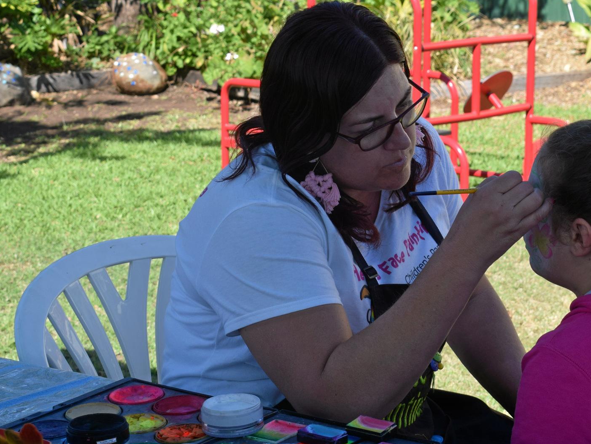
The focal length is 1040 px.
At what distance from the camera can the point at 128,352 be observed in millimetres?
2479

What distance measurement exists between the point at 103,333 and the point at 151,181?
12.6 ft

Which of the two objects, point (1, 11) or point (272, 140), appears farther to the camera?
point (1, 11)

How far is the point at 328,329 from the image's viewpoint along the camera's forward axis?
1.66 meters

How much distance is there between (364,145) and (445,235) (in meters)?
0.39

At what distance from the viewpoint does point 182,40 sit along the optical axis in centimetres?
920

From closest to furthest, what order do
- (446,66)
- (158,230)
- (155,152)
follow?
(158,230), (155,152), (446,66)

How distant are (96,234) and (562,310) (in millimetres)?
2340

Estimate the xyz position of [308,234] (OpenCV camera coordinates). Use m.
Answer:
(0.02, 0.02, 1.74)

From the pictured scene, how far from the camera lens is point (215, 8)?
29.7 ft

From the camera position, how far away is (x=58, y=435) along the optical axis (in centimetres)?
150

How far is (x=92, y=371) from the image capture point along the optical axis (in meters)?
2.33

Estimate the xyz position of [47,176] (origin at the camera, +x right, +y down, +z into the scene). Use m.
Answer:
(-1.51, -0.27, 6.44)

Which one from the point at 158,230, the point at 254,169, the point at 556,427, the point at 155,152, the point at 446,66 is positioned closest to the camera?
the point at 556,427

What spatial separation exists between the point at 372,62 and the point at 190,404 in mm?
654

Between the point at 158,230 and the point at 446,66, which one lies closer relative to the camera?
the point at 158,230

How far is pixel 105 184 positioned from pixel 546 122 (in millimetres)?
2571

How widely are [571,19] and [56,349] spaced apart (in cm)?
876

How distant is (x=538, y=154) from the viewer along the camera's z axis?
1780mm

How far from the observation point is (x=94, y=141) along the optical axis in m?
7.38

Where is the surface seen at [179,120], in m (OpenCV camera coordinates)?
(-0.89, -0.78, 8.04)

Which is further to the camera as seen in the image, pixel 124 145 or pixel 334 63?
pixel 124 145

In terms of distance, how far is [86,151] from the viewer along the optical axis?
708 centimetres
